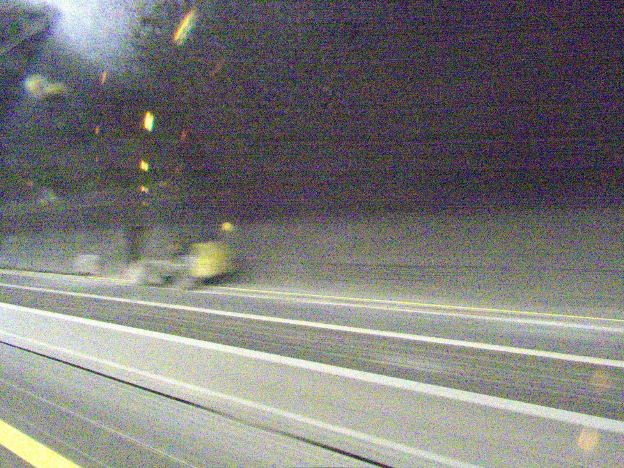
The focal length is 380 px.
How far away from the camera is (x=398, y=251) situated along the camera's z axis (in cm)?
1023

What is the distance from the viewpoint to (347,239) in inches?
438

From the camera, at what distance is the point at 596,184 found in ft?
25.6

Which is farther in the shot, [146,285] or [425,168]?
[146,285]

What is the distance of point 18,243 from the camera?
2433 centimetres

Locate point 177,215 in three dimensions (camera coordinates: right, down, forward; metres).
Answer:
(-5.34, -0.72, 15.50)

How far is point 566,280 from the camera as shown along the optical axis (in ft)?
26.2

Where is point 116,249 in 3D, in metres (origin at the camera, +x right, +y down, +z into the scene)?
(-8.97, 0.66, 17.91)

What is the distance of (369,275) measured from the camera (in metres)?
10.6

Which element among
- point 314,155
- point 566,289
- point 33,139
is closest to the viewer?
point 566,289

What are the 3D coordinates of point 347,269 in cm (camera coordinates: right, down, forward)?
(105, 98, 1105)

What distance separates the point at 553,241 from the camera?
8243 millimetres

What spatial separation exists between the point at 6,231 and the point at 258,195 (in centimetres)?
2183

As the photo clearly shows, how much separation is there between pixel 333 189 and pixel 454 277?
414 centimetres

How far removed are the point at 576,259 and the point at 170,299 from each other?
9.86 metres

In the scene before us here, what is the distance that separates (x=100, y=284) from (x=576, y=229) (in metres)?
15.1

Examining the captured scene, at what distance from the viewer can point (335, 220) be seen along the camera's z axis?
11.4 m

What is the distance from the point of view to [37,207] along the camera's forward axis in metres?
22.1

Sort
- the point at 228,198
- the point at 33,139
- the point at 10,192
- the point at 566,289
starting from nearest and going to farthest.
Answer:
the point at 566,289 → the point at 228,198 → the point at 33,139 → the point at 10,192

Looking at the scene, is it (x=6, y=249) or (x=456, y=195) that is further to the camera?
(x=6, y=249)

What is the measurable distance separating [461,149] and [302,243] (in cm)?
539

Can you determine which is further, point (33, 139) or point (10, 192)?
point (10, 192)

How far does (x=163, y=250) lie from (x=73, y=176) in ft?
28.8
